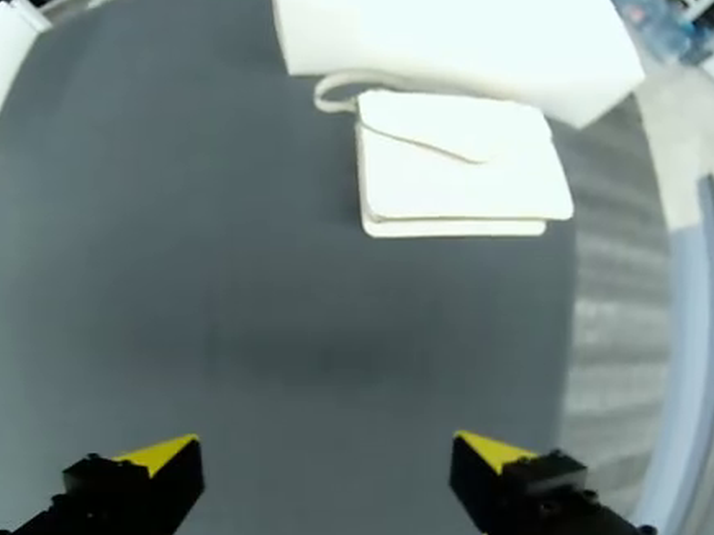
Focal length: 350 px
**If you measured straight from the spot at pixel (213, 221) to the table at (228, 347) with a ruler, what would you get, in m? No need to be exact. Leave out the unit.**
0.13

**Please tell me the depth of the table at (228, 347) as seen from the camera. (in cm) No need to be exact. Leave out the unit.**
31

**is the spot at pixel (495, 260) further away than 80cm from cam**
No.

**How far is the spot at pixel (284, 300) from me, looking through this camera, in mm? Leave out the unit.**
318

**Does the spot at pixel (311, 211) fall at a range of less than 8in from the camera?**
No.

